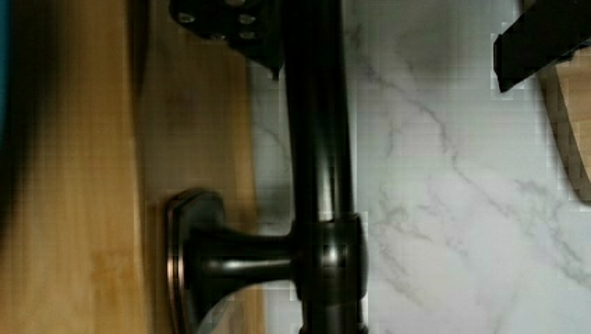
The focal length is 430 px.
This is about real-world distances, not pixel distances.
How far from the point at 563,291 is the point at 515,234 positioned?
38mm

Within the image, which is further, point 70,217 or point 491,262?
point 491,262

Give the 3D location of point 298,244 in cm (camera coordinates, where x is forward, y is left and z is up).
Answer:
(14.9, 0.1, -2.8)

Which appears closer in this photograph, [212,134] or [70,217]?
[70,217]

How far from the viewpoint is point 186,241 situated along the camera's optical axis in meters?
0.138

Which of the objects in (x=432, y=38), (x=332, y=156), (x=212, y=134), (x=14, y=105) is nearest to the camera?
(x=14, y=105)

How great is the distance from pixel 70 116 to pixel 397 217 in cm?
17.1

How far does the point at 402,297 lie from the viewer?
23.5 cm

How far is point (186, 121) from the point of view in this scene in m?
0.158

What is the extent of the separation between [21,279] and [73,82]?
0.180 feet

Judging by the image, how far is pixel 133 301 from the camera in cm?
11.3

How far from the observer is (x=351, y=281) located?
5.78 inches

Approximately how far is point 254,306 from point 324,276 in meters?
0.094

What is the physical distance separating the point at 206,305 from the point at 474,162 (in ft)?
0.511

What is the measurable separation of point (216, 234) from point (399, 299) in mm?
128

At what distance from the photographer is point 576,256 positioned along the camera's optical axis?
0.222 m

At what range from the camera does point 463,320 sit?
0.231m

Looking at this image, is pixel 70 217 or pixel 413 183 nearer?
pixel 70 217

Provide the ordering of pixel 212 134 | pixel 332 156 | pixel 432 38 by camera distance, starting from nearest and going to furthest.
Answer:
1. pixel 332 156
2. pixel 212 134
3. pixel 432 38

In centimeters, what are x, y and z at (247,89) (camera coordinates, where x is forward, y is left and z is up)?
(23.4, 3.0, 4.0)

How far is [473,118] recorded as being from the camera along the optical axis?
227 mm

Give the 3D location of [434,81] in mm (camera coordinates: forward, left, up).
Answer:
(229, -70, 43)

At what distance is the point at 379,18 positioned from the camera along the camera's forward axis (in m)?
0.232
